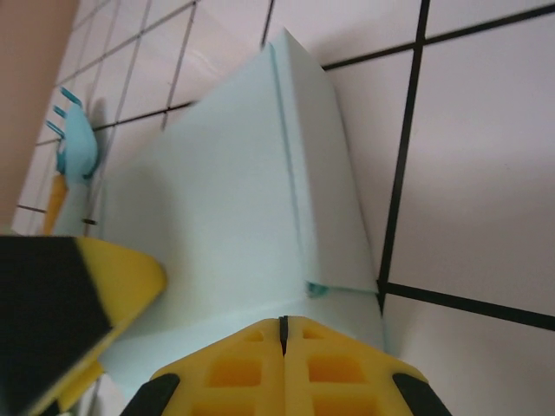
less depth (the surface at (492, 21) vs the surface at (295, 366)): surface at (295, 366)
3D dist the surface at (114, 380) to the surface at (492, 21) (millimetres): 231
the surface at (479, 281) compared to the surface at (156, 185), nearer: surface at (479, 281)
